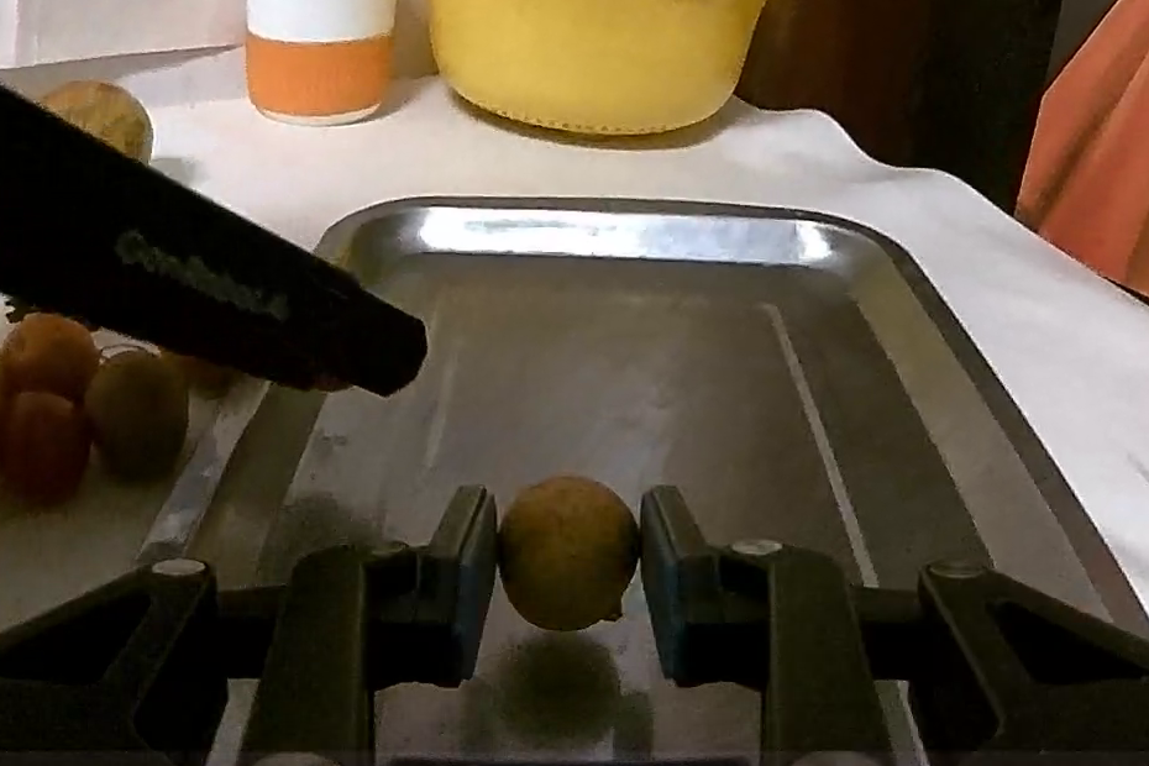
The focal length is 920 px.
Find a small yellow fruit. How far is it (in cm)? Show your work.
Position in the image: (567, 555)
Opposite edges: (569, 477), (569, 630)
Apparent span = 630 - 477 = 153 px
Actual span ≈ 2.3 cm
Distance from the camera = focal length × actual span / apparent span = 920 × 2.3 / 153 = 13.8 cm
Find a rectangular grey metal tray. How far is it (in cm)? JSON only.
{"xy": [774, 365], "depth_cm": 27.3}
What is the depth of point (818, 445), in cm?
23.8
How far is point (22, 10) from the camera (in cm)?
37.5
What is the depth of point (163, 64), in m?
0.451
